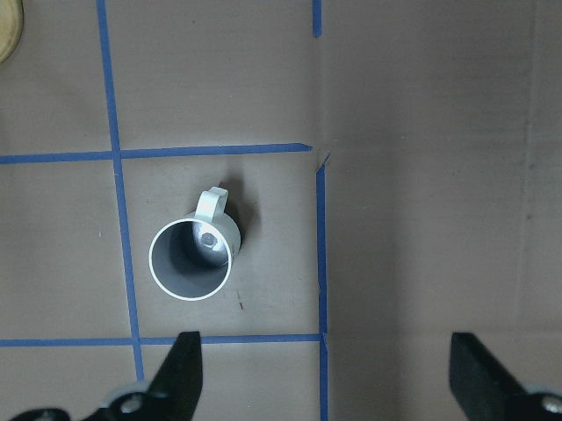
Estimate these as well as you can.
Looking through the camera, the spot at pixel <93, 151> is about 484 mm away.
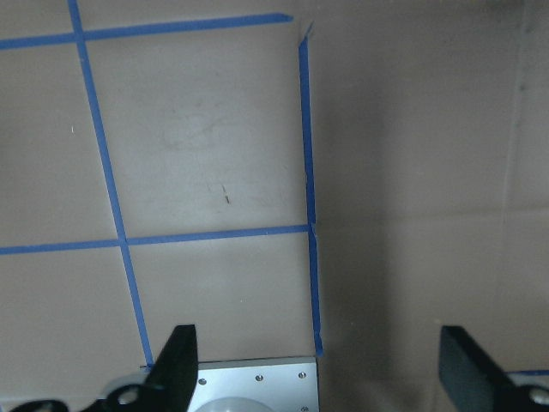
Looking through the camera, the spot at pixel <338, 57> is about 442 mm away.
